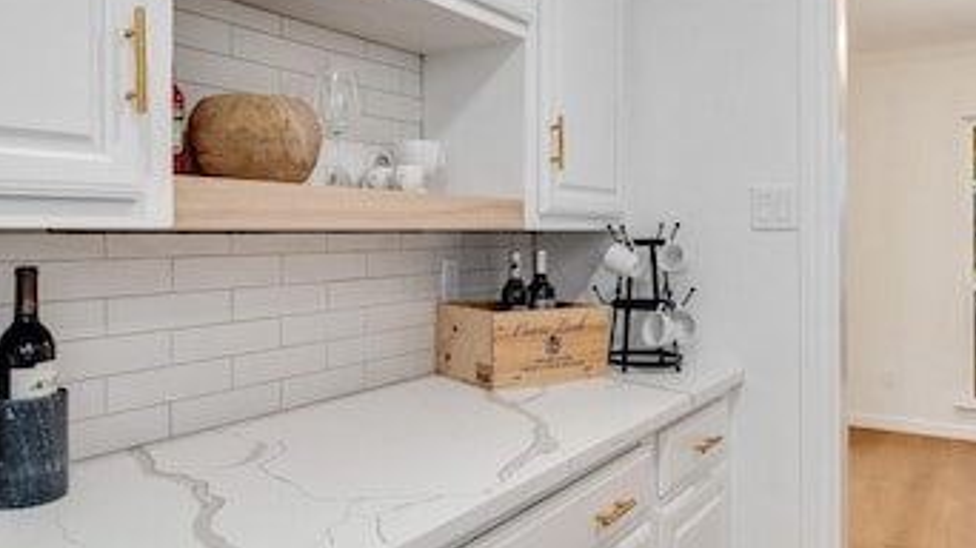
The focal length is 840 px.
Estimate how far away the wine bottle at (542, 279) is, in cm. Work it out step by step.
Edges: (536, 249), (546, 309)
Physical size ≈ 15.2 cm
Size in pixels = √((546 - 536)² + (309 - 249)²) = 61 px
Depth = focal length × physical size / size in pixels = 840 × 15.2 / 61 = 209.3 cm
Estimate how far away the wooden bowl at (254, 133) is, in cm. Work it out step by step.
Edges: (186, 130), (323, 141)
Physical size ≈ 22.1 cm
Size in pixels = √((323 - 186)² + (141 - 130)²) = 137 px
Depth = focal length × physical size / size in pixels = 840 × 22.1 / 137 = 135.5 cm
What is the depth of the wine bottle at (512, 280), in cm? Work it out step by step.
Edges: (519, 252), (505, 310)
Physical size ≈ 14.6 cm
Size in pixels = √((519 - 505)² + (310 - 252)²) = 60 px
Depth = focal length × physical size / size in pixels = 840 × 14.6 / 60 = 204.4 cm
